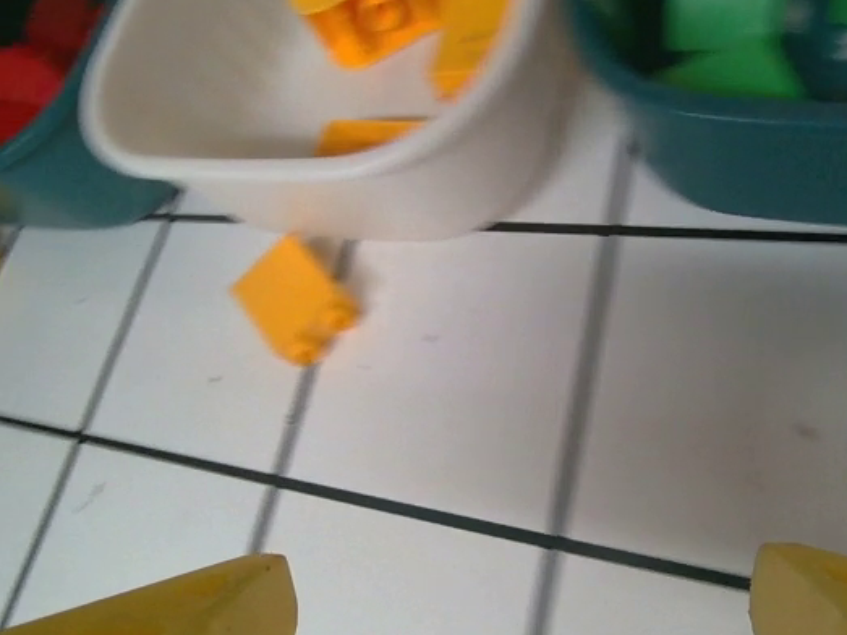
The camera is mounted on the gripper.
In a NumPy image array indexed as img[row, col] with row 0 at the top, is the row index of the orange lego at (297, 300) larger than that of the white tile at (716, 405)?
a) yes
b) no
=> b) no
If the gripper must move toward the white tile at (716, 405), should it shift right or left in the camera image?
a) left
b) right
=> b) right
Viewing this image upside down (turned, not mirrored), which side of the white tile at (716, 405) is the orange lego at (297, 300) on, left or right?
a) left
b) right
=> b) right
